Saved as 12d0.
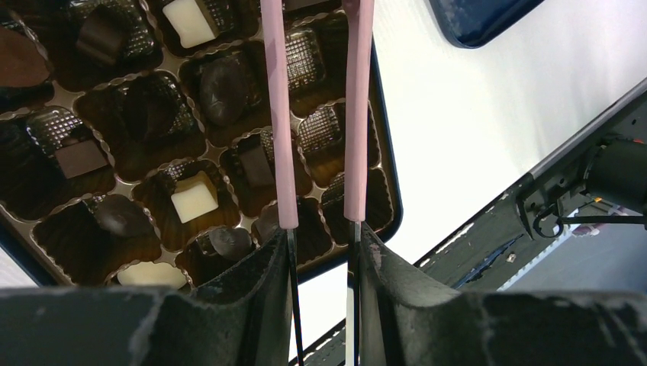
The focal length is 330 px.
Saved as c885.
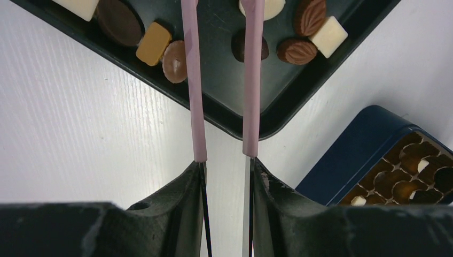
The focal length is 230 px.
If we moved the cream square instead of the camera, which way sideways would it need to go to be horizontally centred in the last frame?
left
